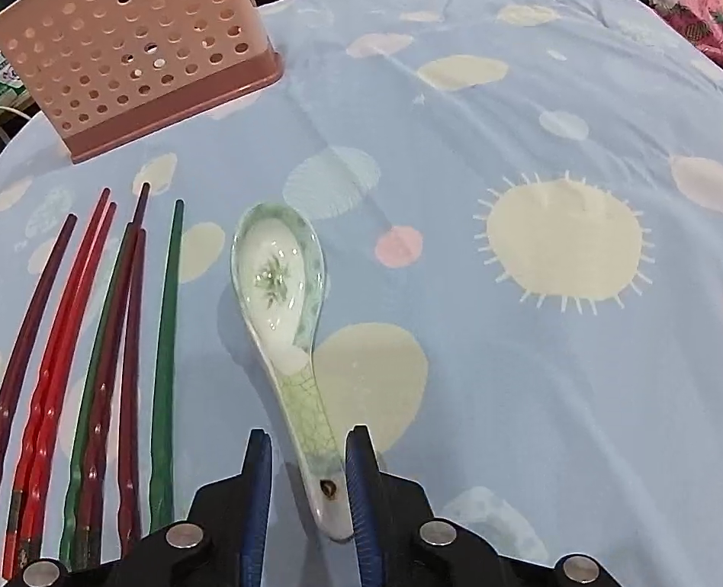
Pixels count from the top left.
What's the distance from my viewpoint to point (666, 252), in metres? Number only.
0.147
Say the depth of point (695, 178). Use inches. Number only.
6.5
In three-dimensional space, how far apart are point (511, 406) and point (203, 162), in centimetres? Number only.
21.0
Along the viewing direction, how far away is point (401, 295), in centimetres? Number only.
16.3
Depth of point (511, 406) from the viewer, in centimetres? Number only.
12.9
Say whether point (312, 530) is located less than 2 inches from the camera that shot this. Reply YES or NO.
NO.
